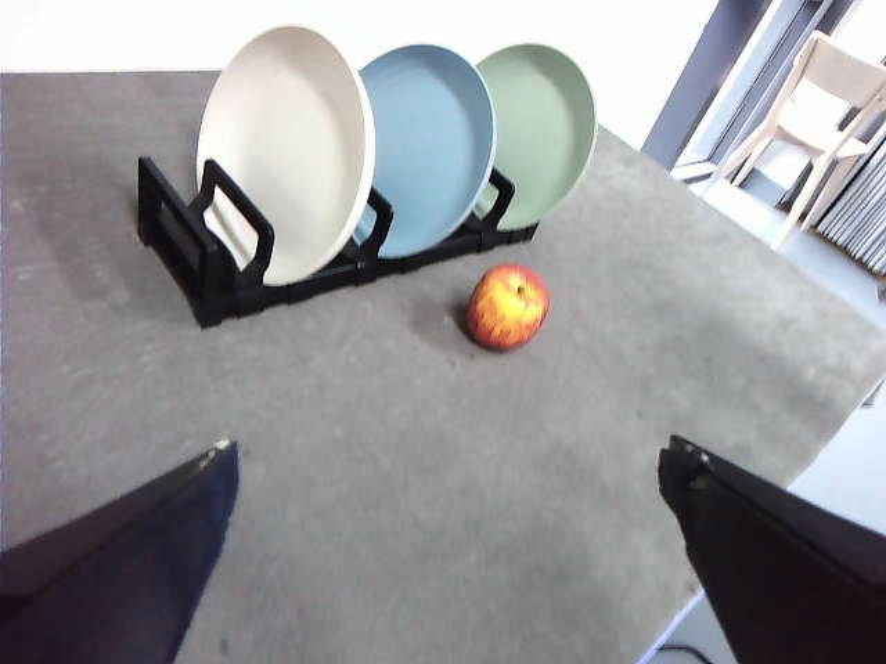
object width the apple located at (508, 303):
6.8 centimeters
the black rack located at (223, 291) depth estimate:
49.1 centimeters
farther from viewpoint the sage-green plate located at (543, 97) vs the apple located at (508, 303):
the sage-green plate
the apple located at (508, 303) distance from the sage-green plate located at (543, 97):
27.9 centimeters
